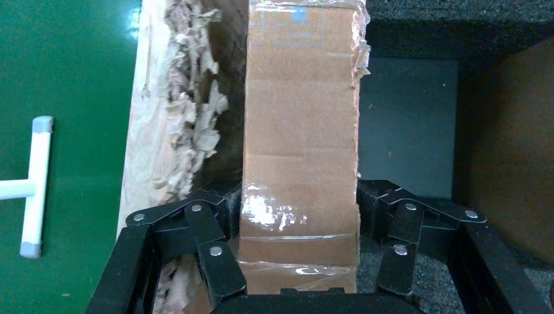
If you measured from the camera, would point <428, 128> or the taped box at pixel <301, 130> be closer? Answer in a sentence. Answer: I'd say the taped box at pixel <301, 130>.
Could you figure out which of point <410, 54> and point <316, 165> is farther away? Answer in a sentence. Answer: I'd go with point <410, 54>.
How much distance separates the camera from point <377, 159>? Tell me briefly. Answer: 0.365 m, roughly.
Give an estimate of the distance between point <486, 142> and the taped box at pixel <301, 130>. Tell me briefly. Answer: approx 0.306 m
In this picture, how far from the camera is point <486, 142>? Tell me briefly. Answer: Close to 0.329 m.
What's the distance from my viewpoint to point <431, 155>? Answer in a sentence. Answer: Its depth is about 0.358 m.
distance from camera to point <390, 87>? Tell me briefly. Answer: Around 0.359 m.
